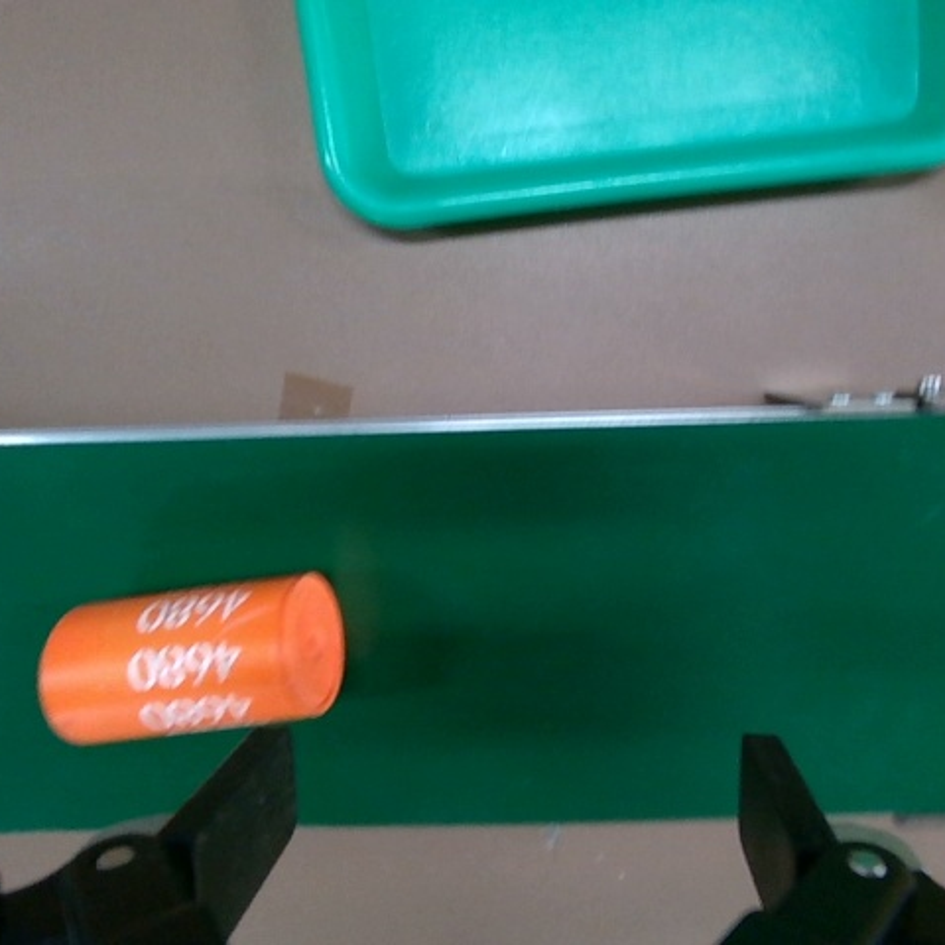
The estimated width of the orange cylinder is 4.3 centimeters.
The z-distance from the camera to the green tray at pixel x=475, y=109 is 29.9 centimeters.
